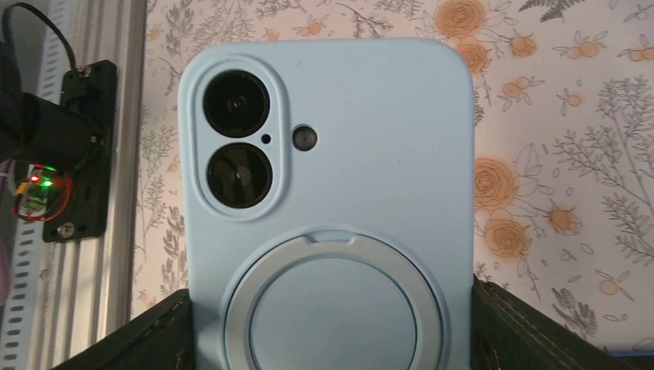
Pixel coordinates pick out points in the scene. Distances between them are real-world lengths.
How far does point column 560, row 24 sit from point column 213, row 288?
31.2 centimeters.
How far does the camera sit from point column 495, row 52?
26.5 centimeters.
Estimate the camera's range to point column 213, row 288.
8.4 centimeters.
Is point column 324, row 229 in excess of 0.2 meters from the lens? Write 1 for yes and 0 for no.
0
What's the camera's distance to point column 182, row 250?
30.1 centimeters.
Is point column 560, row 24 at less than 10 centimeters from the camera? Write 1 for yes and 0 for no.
0
